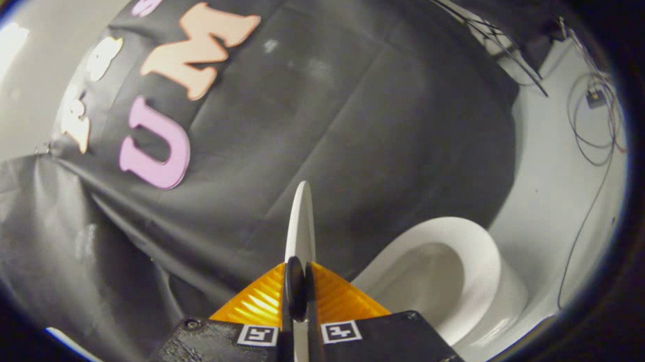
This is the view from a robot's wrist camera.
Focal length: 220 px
What is the depth value of the spot at pixel column 286, row 182? Round it. Answer: 55 cm
What's the length of the vector from the spot at pixel column 287, row 61 to the spot at pixel column 430, row 151? Round it. Answer: 44 cm
Estimate depth: the spot at pixel column 342, row 182. Round it. Answer: 54 cm
Between the spot at pixel column 342, row 182 and the spot at pixel column 191, row 77, how far is it? Round it. Answer: 56 cm
The spot at pixel column 430, row 151 — depth? Round it. Answer: 50 cm
Figure out whether the spot at pixel column 287, row 61 or the spot at pixel column 193, row 182 is nearer the camera. Answer: the spot at pixel column 287, row 61
The spot at pixel column 312, row 19 and the spot at pixel column 193, row 182: distance? Round it. Answer: 64 cm
Estimate the distance from the camera to the spot at pixel column 191, row 77. Round it. Answer: 51 cm
